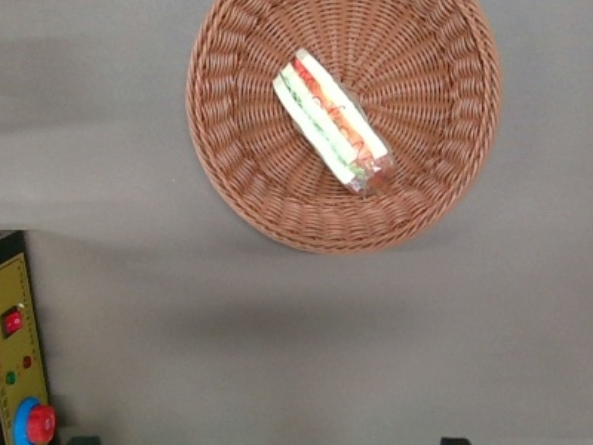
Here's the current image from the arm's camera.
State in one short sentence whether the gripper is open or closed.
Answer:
The gripper appears to be open, with its two tips far apart at the bottom edge.
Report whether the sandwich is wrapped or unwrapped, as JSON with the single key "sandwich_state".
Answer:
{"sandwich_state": "wrapped"}
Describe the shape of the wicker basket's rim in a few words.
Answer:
Round, like a circle
Along the viewing direction, how far away is the surface at (103, 380)?
Answer:
about 684 millimetres
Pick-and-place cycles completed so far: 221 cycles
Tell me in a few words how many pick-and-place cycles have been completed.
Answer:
221 cycles
